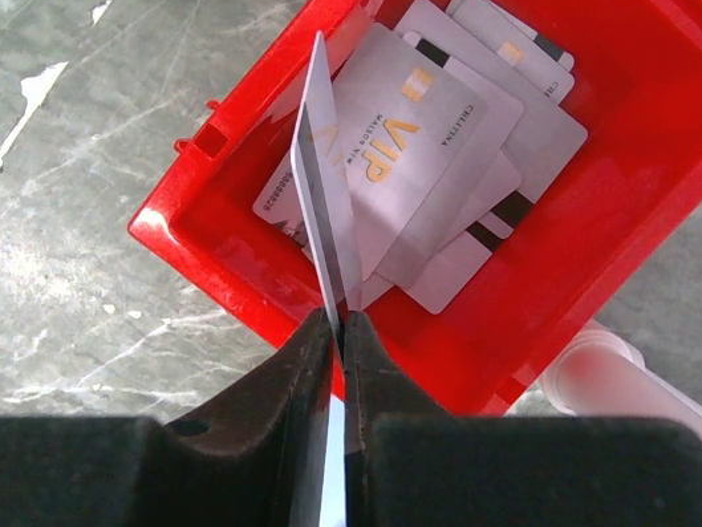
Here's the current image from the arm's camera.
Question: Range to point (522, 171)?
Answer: That's 22.6 cm.

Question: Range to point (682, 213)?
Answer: That's 16.2 cm.

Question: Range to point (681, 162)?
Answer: That's 16.7 cm.

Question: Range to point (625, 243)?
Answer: That's 16.3 cm.

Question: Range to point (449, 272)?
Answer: That's 23.5 cm.

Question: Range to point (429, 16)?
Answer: That's 21.1 cm.

